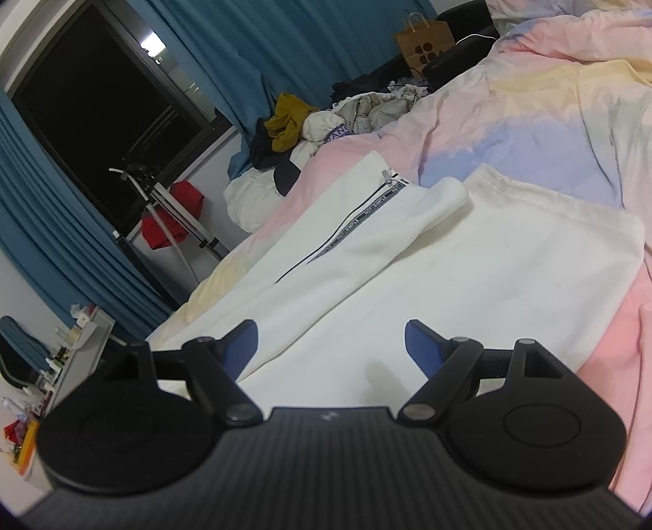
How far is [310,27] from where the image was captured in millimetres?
1345

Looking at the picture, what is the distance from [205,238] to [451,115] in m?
1.251

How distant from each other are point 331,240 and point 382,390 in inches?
10.41

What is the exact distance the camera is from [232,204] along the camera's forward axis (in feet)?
4.133

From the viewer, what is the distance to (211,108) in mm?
1578

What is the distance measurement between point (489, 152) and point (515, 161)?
0.053 meters

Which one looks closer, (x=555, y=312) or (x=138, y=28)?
(x=555, y=312)

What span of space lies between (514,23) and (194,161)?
1665 millimetres

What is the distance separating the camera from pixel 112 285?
63.34 inches

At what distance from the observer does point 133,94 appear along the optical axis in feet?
4.527

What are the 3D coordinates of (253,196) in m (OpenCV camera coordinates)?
(-0.322, -0.234, 1.196)

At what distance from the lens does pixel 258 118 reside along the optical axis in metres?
1.403

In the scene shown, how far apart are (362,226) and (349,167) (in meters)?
0.151

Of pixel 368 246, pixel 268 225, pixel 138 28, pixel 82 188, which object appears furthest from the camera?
pixel 82 188

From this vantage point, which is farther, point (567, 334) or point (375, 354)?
point (375, 354)

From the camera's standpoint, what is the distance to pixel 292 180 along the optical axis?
111.6cm

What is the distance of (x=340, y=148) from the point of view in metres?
0.609

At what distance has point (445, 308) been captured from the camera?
27.4 cm

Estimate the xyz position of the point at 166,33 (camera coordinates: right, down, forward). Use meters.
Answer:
(-0.850, -1.129, 1.076)

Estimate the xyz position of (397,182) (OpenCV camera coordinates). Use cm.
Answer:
(10.1, -11.0, 45.5)

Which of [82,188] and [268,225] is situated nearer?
[268,225]

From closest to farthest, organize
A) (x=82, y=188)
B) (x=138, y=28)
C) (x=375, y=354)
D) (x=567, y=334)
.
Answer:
(x=567, y=334) → (x=375, y=354) → (x=138, y=28) → (x=82, y=188)

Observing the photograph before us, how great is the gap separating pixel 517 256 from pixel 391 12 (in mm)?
1859
